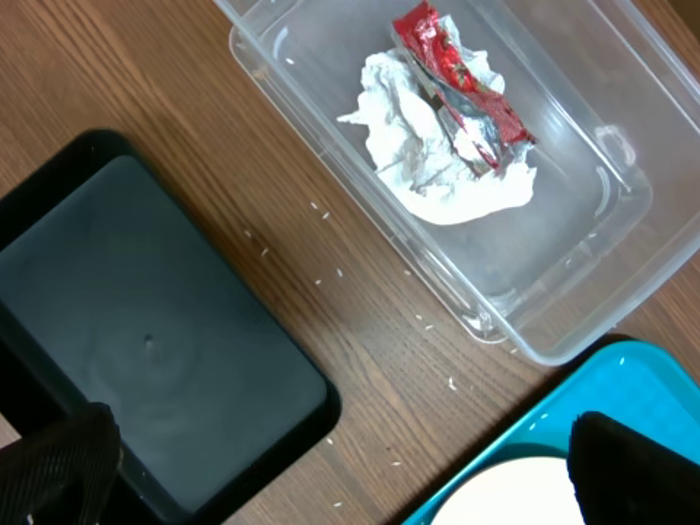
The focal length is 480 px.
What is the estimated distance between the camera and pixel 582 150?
382 millimetres

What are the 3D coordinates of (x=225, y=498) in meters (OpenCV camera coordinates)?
(-0.096, 0.182, 0.363)

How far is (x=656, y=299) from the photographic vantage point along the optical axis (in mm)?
389

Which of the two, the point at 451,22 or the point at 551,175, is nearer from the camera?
the point at 451,22

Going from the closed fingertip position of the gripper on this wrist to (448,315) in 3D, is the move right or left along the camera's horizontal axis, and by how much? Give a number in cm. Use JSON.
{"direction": "right", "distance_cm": 8.0}

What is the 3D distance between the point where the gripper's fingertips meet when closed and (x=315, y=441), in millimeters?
288

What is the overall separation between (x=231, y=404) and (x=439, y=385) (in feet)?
0.537

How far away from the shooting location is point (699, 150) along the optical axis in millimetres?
299

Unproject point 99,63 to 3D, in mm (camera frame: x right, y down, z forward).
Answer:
(-193, -154, 362)

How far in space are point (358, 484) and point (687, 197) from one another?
316mm

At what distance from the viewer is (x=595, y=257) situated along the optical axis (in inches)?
14.92

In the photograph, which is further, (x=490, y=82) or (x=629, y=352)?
(x=629, y=352)

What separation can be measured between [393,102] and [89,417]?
0.314 meters

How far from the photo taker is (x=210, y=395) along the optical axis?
0.362 metres

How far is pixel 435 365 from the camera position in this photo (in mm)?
377

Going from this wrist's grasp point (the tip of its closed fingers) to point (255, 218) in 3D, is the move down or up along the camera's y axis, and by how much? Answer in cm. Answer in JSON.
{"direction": "up", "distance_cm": 6.9}

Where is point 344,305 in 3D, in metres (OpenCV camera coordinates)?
(-0.004, 0.034, 0.373)

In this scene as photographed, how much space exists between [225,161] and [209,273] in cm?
8.8

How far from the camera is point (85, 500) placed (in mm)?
84

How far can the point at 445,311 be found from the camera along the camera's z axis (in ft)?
1.238

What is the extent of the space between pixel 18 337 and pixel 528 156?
41.9 cm

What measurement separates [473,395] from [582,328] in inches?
4.80

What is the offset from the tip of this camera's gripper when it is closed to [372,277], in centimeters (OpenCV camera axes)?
(1.9, -2.2, 27.9)

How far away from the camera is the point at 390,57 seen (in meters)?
0.351
